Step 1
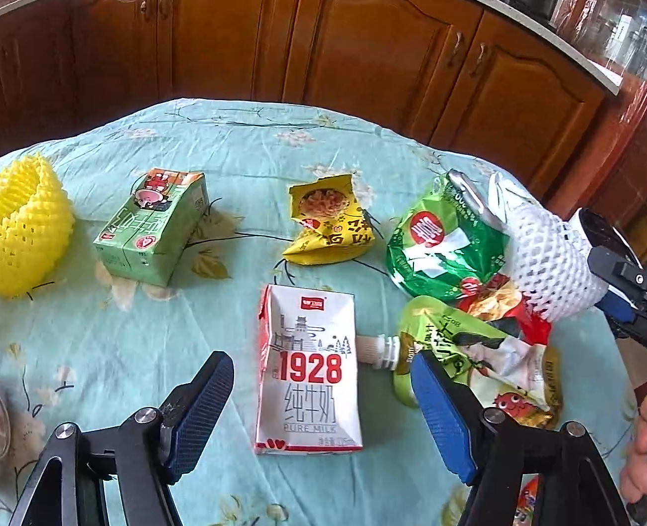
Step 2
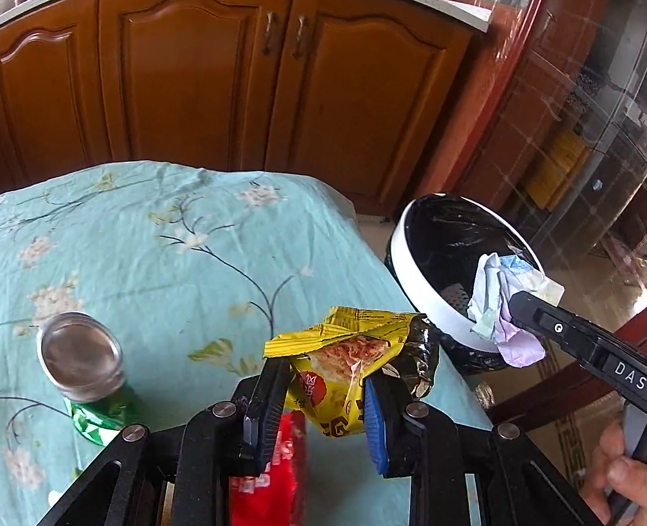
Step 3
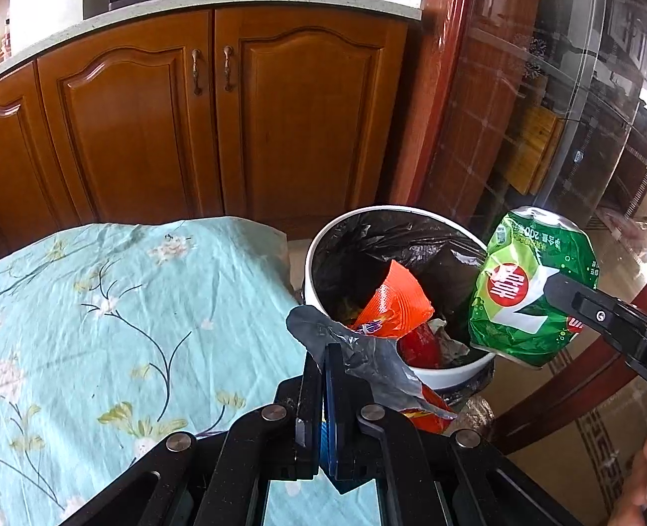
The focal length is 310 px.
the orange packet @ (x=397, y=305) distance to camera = 124 mm
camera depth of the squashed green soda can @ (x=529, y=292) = 141 mm
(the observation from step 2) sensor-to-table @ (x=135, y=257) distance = 243 mm
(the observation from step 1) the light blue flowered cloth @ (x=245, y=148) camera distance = 290 mm
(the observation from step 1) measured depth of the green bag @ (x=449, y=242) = 193 mm
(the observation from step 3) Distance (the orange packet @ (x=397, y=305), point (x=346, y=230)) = 196 mm
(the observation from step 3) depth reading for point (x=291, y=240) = 979 mm
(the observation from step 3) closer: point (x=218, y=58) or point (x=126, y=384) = point (x=126, y=384)
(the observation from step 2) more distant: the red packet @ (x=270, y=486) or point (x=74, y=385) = the red packet @ (x=270, y=486)
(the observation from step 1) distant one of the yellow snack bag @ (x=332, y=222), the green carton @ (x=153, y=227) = the yellow snack bag
